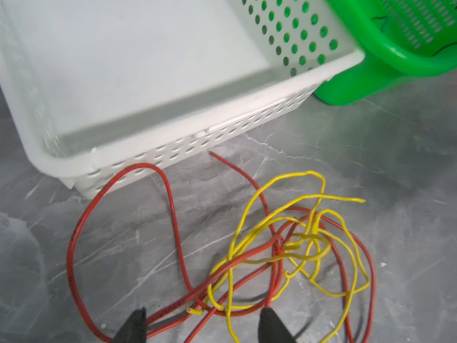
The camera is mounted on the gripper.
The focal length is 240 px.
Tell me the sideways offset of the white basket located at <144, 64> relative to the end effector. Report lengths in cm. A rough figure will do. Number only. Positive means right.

-6

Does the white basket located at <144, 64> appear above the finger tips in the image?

Yes.

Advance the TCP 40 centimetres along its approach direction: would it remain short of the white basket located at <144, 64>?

No.

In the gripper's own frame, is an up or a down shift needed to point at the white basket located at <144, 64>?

up

